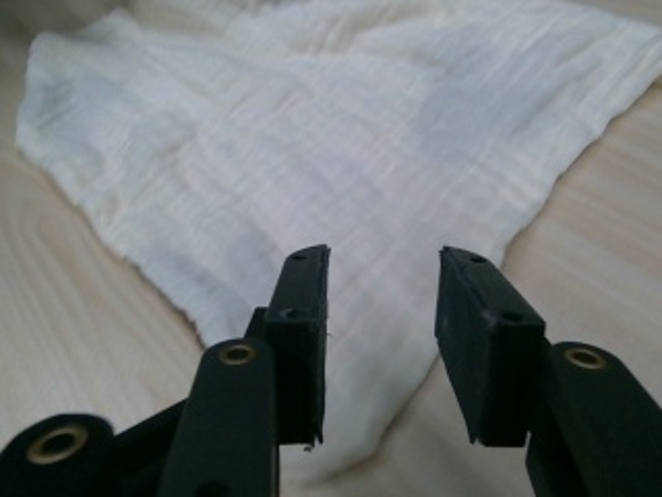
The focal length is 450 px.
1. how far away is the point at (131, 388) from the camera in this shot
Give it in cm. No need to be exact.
15
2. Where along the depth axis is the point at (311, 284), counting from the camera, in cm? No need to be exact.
8
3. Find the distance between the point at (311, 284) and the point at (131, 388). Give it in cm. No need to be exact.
9
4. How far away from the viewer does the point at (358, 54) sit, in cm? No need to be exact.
23
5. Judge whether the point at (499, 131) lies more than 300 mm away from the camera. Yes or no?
No.
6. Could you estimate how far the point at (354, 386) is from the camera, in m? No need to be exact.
0.14
